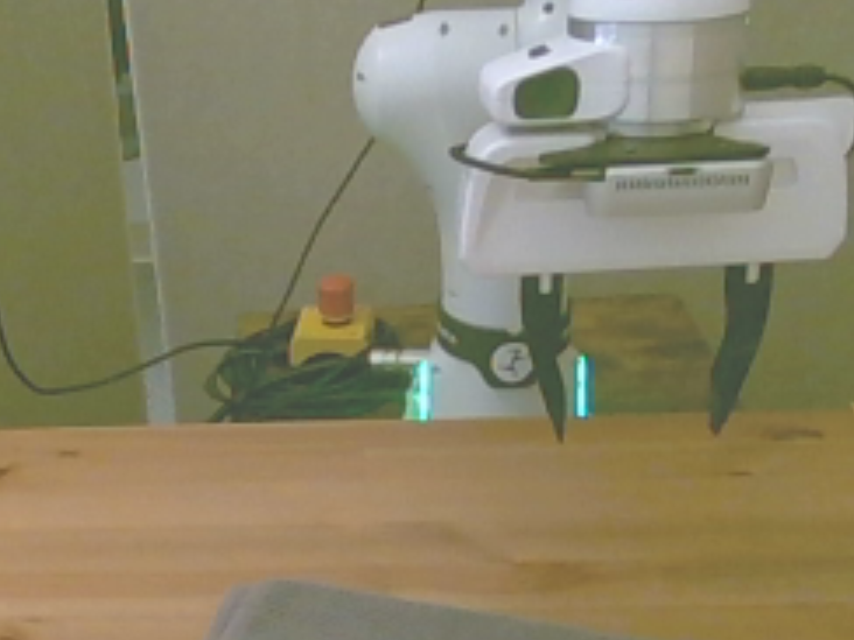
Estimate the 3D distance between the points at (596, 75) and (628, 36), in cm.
2.2
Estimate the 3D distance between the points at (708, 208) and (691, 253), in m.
0.024
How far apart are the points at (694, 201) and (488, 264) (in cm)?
10.7
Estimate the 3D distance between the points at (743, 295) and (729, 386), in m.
0.051
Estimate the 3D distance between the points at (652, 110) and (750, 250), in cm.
10.0
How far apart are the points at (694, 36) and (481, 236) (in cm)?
13.7
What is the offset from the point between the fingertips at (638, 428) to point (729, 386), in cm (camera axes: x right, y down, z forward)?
4.3, -2.1, -2.4
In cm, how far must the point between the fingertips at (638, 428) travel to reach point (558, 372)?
6.3
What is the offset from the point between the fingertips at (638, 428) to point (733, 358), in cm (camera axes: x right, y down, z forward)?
4.3, -3.5, -3.2
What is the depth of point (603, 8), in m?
0.644
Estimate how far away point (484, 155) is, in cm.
67.9
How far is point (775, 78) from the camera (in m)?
0.679
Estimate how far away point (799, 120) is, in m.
0.676
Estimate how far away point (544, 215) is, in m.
0.699
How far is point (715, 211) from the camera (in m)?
0.697
